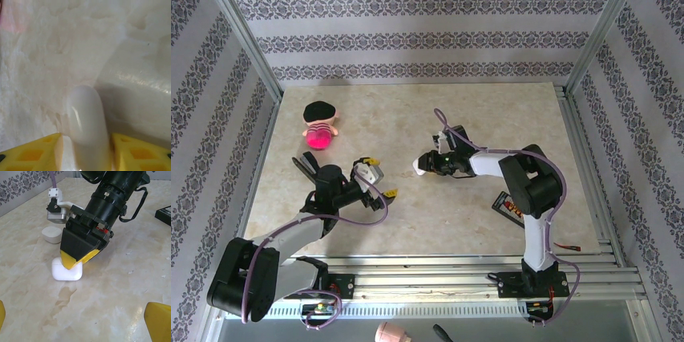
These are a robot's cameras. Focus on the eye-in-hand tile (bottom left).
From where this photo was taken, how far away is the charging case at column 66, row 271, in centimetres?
25.3 cm
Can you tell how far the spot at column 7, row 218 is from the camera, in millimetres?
493 mm
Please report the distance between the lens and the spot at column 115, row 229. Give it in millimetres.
372 mm
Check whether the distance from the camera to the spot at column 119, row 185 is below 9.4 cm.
No
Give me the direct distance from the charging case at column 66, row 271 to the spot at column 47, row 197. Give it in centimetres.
45.7 cm
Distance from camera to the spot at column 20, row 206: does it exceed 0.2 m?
Yes
